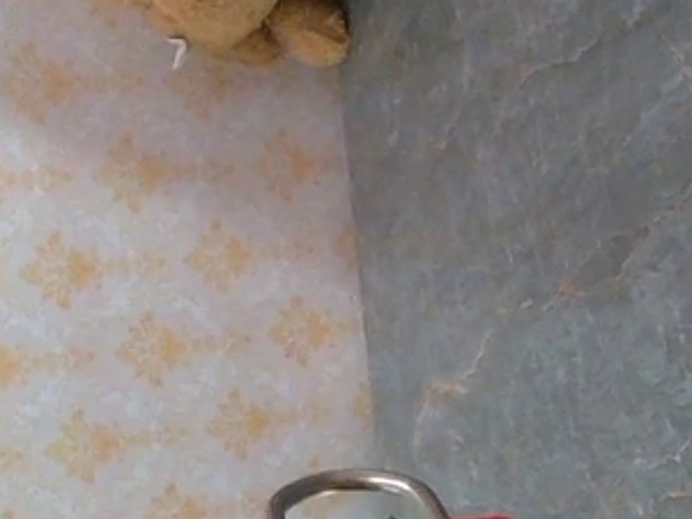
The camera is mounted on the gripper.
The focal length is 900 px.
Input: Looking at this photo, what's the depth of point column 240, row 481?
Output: 76.2 centimeters
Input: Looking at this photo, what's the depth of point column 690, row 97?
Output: 30.2 centimeters
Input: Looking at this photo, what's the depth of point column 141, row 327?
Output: 74.3 centimeters
